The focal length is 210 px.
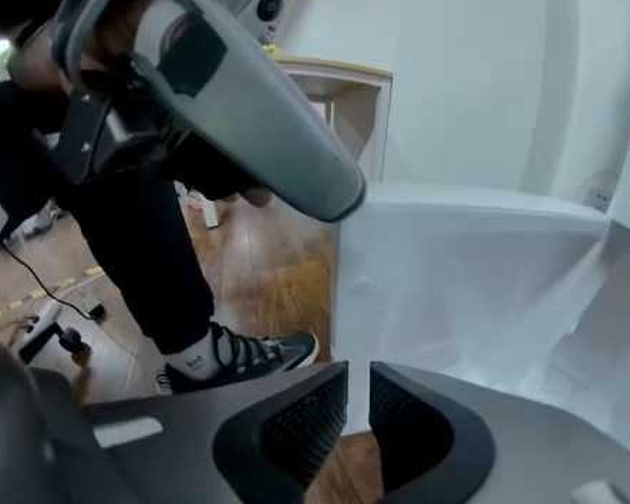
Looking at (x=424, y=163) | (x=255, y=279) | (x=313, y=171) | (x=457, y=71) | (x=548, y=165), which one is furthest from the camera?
(x=255, y=279)

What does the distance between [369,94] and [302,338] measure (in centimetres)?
138.7

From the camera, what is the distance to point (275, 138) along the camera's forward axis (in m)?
0.056

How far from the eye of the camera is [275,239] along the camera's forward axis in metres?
0.884

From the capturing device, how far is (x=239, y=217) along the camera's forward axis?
1108mm

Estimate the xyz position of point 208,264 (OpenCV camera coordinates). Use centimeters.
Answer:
(-37.2, 4.0, 73.8)

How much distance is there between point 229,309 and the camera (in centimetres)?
55.0

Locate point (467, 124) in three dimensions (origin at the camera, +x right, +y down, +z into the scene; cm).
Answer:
(34.0, -30.9, 37.8)

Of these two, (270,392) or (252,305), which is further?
(252,305)

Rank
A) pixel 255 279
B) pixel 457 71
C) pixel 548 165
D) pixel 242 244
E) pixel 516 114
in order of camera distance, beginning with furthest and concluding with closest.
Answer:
pixel 242 244, pixel 255 279, pixel 457 71, pixel 548 165, pixel 516 114

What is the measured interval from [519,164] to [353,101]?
1.414m

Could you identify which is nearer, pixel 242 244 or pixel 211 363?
pixel 211 363

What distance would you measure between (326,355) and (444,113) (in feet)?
2.160

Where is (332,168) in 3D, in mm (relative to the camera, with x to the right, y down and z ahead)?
(5, -25, 63)

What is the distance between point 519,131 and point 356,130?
1295mm

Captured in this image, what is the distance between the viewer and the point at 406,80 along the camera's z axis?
0.533 meters

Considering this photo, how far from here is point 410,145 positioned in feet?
1.925

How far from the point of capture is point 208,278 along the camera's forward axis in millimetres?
669

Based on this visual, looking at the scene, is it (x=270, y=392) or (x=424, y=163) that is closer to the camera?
(x=270, y=392)

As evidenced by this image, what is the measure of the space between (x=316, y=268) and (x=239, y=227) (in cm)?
49.4

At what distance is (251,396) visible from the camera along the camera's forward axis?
6.7cm

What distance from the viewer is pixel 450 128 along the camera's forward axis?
42.9 centimetres

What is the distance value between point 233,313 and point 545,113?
32.67 inches
